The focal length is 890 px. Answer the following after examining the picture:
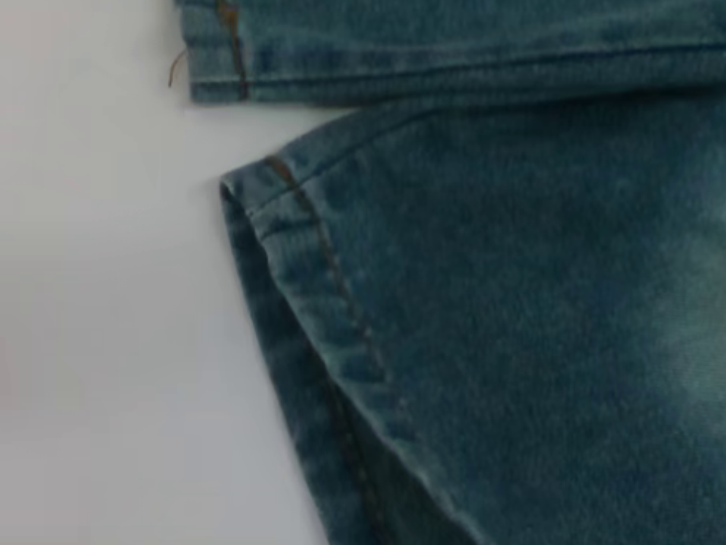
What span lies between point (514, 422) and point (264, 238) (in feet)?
0.279

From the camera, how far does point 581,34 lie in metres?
0.248

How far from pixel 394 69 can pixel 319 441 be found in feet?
0.349

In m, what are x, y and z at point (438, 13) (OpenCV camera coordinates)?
(0.022, -0.075, 0.260)

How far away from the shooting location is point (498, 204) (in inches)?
9.70

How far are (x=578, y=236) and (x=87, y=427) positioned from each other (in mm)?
143

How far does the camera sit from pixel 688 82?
0.244 m

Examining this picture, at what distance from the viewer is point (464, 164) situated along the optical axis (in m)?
0.249

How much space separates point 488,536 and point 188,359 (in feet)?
0.304

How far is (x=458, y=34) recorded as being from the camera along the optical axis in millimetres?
257

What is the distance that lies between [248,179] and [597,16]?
0.355 ft

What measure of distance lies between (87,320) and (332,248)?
71 mm

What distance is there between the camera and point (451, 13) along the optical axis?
0.851 feet

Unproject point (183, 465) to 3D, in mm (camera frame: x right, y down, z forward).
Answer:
(-48, 52, 240)

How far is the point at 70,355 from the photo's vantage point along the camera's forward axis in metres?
0.248

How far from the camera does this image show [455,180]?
249 mm

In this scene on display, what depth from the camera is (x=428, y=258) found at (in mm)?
246

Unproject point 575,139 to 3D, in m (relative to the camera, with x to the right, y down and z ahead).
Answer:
(0.059, -0.037, 0.249)
